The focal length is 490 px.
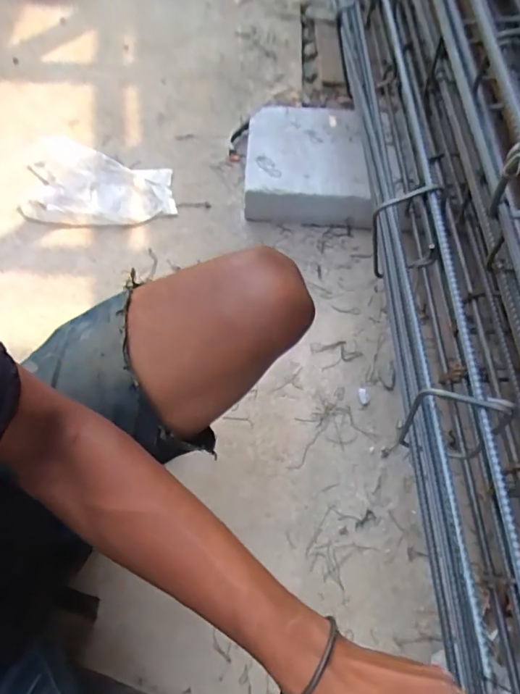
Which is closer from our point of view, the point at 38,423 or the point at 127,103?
the point at 38,423

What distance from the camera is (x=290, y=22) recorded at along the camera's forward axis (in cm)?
99.5

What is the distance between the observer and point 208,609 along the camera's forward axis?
0.326 meters

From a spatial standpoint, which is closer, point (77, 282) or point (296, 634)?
point (296, 634)

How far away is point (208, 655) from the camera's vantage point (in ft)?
1.871

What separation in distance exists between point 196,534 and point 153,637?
0.338 metres

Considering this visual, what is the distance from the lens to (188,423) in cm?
41.2

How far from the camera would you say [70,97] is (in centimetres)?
89.7

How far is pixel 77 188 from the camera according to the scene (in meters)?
0.793

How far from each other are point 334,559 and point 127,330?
16.48 inches

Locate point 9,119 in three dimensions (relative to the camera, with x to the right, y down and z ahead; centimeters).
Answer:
(-45.3, -41.1, 88.6)

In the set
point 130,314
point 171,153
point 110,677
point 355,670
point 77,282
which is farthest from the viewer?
point 171,153

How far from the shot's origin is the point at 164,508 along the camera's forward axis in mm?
335

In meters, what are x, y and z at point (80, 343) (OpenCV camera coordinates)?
(-0.145, -0.003, 0.397)

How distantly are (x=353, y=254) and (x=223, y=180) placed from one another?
0.858ft

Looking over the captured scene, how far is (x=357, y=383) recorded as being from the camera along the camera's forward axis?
715mm

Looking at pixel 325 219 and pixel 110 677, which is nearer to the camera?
pixel 110 677

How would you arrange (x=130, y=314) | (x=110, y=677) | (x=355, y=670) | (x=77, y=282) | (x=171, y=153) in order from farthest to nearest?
(x=171, y=153) → (x=77, y=282) → (x=110, y=677) → (x=130, y=314) → (x=355, y=670)

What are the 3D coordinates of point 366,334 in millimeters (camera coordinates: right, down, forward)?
(163, -19, 748)

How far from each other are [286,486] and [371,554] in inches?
5.32

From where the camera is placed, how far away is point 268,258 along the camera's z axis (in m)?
0.390

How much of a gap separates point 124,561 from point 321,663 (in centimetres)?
14.4

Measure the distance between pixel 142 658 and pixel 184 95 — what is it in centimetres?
91.2
